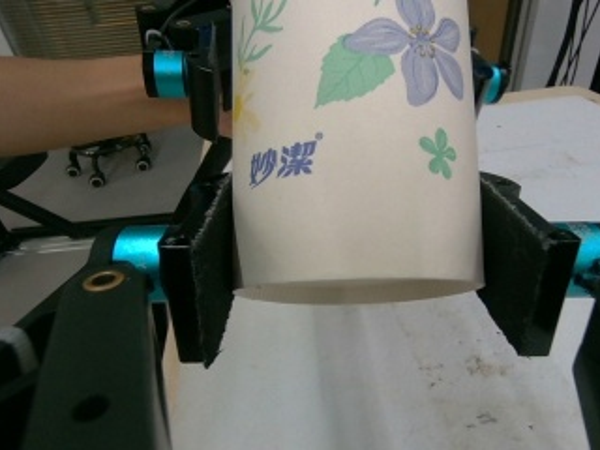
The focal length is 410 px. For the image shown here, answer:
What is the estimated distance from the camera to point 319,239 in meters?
0.07

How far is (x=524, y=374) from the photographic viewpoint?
220mm

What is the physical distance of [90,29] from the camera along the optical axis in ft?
7.87

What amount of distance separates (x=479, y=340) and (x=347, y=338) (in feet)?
0.26

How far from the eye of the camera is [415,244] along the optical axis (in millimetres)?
75

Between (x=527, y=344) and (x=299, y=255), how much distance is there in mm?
50

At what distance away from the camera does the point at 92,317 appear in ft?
0.21

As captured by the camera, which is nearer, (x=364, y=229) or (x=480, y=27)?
(x=364, y=229)

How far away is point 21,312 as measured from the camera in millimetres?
1229

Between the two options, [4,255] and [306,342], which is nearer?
[306,342]

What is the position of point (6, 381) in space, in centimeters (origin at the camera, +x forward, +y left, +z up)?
(6.8, 4.8, -2.6)

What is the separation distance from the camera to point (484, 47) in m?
1.73

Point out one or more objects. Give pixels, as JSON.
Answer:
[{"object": "flowered wall", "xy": [357, 149]}]

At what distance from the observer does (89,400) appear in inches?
2.06

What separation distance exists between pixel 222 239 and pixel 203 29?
0.11 metres

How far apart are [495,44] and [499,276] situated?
1998 mm

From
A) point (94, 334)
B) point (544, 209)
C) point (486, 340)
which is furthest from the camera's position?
point (544, 209)

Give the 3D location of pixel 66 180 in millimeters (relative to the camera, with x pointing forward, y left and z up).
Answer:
(1905, 1065, 202)
